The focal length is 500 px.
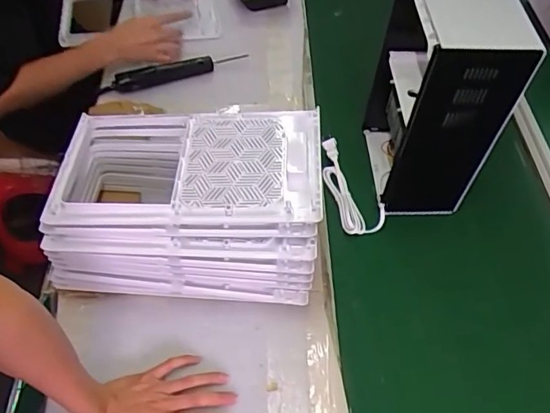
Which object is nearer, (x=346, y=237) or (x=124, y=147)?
(x=124, y=147)

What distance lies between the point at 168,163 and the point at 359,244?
1.118 feet

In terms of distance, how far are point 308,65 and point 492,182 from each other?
451 mm

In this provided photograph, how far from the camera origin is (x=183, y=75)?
3.387 ft

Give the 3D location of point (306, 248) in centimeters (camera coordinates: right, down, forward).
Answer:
(4.0, 5.3, 63.7)

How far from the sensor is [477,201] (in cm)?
88.0

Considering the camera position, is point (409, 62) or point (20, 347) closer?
point (20, 347)

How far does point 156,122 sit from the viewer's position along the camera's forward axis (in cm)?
73.1

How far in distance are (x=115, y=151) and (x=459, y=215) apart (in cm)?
59.0

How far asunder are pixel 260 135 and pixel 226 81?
388 mm

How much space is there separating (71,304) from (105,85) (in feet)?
1.545

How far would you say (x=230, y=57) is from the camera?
1.073 m

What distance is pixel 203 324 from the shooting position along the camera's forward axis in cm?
72.9

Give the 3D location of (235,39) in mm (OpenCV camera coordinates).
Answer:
(-91, -384, 1154)

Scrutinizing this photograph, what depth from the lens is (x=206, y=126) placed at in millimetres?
722

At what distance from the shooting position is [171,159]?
0.767 m

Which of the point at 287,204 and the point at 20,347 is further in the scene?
the point at 287,204

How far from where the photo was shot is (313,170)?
25.69 inches

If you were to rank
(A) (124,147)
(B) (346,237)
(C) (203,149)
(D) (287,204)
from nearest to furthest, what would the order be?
1. (D) (287,204)
2. (C) (203,149)
3. (A) (124,147)
4. (B) (346,237)

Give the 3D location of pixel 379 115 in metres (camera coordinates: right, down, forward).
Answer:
(0.199, -0.173, 0.957)

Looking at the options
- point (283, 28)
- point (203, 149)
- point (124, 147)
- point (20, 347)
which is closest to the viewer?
point (20, 347)

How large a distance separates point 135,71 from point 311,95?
1.181ft

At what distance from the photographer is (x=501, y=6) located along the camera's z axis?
32.61 inches
